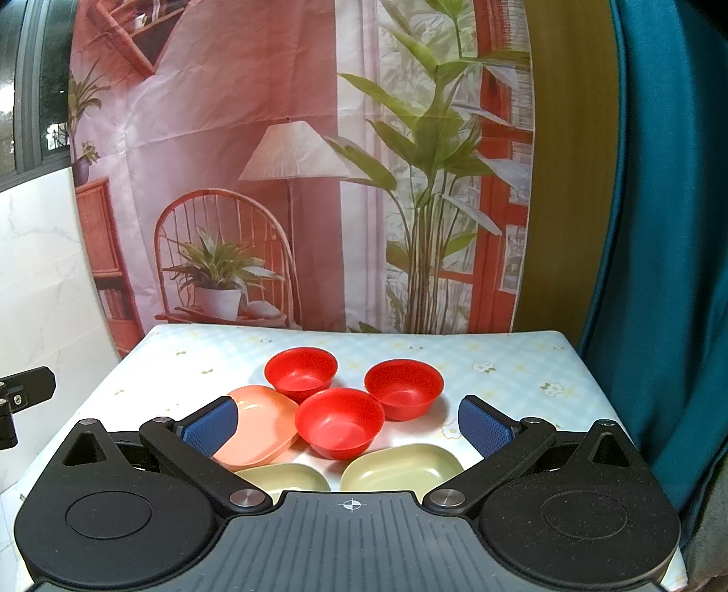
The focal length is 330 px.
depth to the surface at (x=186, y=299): 34in
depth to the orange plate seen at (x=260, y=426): 19in
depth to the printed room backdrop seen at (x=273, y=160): 26in
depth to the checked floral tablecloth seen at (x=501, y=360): 24in
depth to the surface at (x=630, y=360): 16in
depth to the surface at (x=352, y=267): 29in
